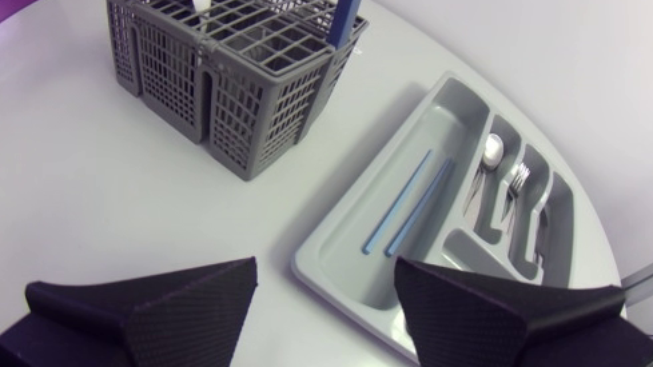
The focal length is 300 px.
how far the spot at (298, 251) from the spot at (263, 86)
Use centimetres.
Approx. 11.2 cm

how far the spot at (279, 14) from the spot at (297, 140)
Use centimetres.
Approx. 12.1 cm

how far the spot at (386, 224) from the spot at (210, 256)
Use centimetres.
Approx. 15.8 cm

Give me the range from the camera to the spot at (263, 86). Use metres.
Approx. 0.172 m

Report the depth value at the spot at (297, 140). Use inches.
Approx. 11.3 in

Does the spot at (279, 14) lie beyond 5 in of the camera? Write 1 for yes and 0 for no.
1

